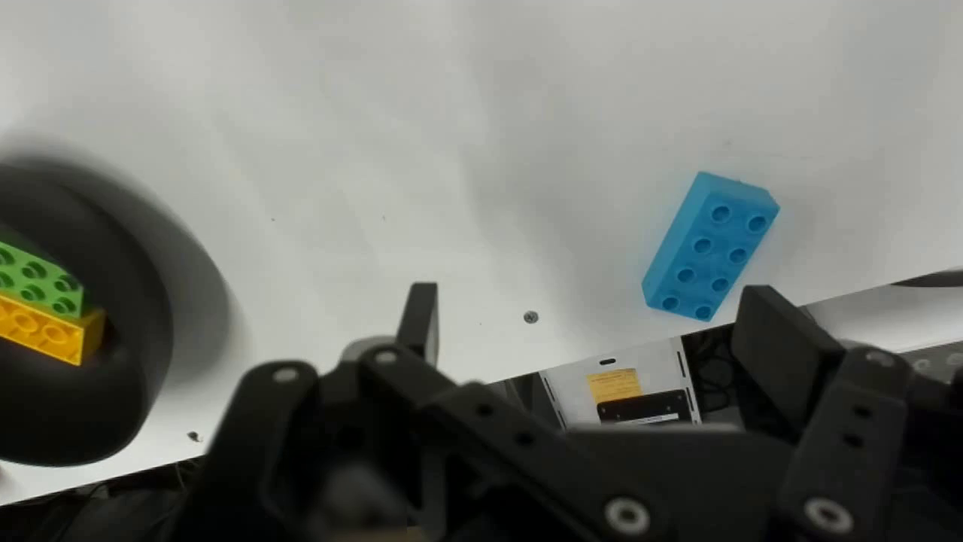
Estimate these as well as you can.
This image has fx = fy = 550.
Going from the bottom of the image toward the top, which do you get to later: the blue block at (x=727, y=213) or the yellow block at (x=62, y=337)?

the blue block

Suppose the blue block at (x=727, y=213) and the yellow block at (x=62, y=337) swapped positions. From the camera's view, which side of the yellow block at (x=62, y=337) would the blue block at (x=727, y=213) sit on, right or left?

left

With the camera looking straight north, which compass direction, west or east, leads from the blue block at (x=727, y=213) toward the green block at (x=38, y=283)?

west

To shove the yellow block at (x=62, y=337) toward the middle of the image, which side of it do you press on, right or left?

left

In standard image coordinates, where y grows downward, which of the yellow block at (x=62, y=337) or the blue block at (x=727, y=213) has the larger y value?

the yellow block

